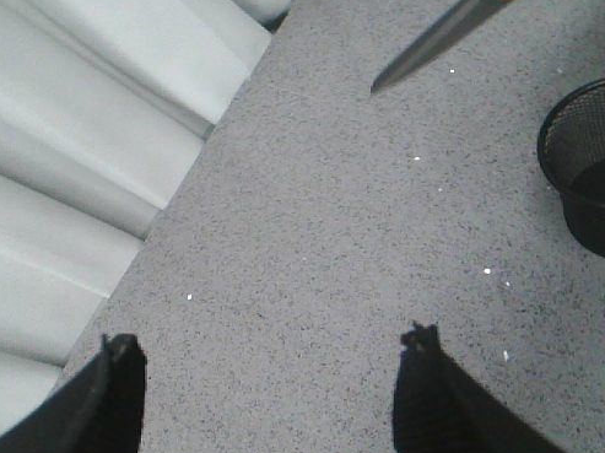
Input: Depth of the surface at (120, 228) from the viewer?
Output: ~25.3 inches
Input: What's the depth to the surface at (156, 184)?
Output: ~24.9 inches
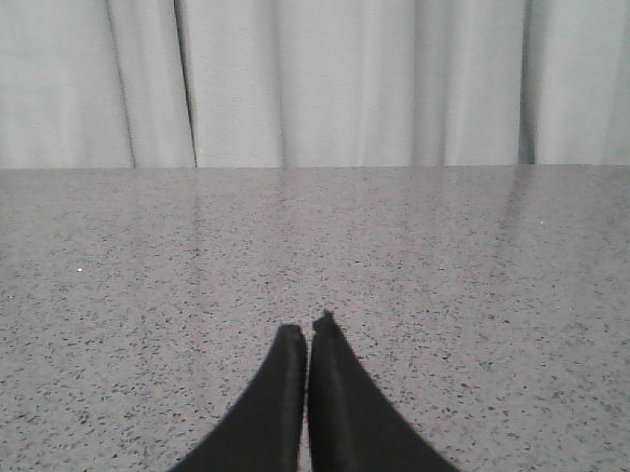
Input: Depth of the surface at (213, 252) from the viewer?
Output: ~16.3 inches
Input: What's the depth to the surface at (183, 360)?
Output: ~11.4 inches
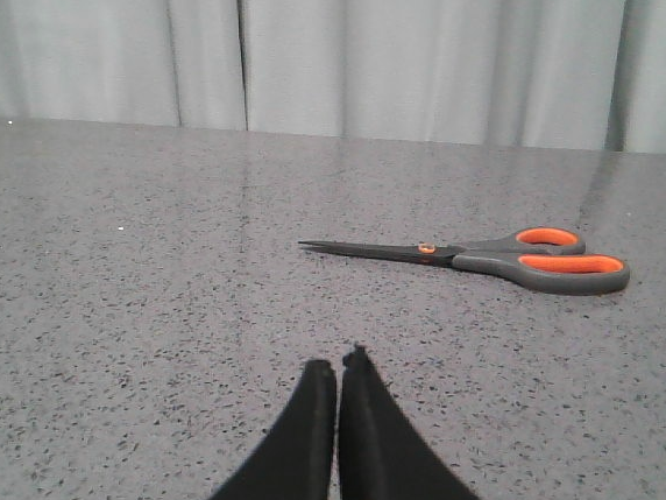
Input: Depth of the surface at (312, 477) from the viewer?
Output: ~2.9 inches
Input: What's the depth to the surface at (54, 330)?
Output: ~11.0 inches
